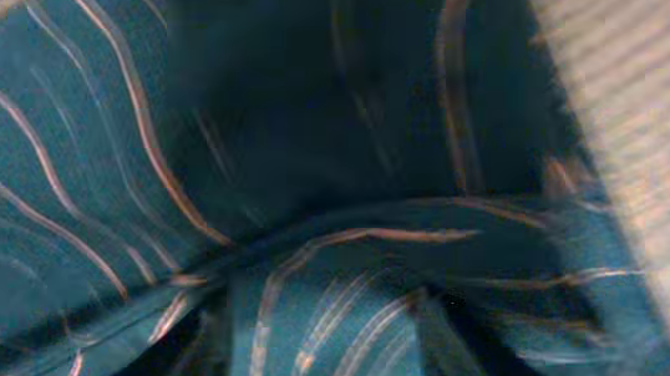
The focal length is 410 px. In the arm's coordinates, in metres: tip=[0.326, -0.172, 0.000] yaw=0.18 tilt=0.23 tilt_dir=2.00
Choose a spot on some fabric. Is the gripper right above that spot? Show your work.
Fabric: pixel (267, 197)
Where the gripper would land: (323, 302)
Error right in the picture ≈ -0.013 m
Error up in the picture ≈ 0.027 m
Picture right, in the arm's axes = (cos(yaw), sin(yaw)) = (cos(0.18), sin(0.18)) = (0.984, 0.179)
Picture up, in the arm's axes = (-sin(yaw), cos(yaw)) = (-0.179, 0.984)
Move = error right · picture right + error up · picture up = -0.013 · (0.984, 0.179) + 0.027 · (-0.179, 0.984) = (-0.018, 0.024) m
Target = tip + move = (0.326, -0.172) + (-0.018, 0.024) = (0.308, -0.148) m
Length of the move = √((-0.018)² + 0.024²) = 0.030 m
Lined up (within 0.02 m)? 0.030 ≥ 0.02, so no
